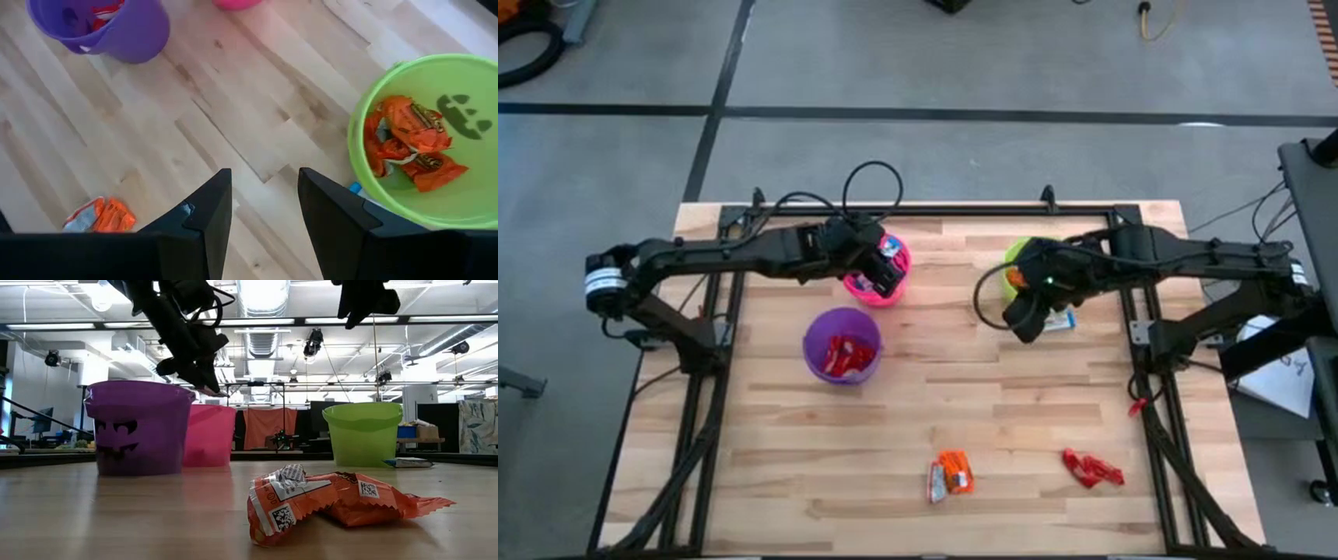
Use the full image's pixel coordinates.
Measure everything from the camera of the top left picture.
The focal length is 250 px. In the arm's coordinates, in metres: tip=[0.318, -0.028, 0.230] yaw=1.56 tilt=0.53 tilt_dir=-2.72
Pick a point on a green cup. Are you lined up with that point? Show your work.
Green cup: pixel (467, 85)
Going straight down, the gripper lands at: (298, 173)
Offset right in the image ≈ 0.163 m
Offset up in the image ≈ 0.084 m
Image right, in the arm's axes = (cos(yaw), sin(yaw)) = (cos(1.56), sin(1.56)) = (0.011, 1.000)
Image up, in the arm's axes = (-sin(yaw), cos(yaw)) = (-1.000, 0.011)
Move = offset right * image right + offset up * image up = 0.163 * (0.011, 1.000) + 0.084 * (-1.000, 0.011) = (-0.082, 0.164) m
New position = tip + move = (0.318, -0.028) + (-0.082, 0.164) = (0.236, 0.136) m
Length of the move = sqrt((-0.082)^2 + 0.164^2) = 0.183 m
Lined up (within 0.02 m)? 0.183 >= 0.02, so no
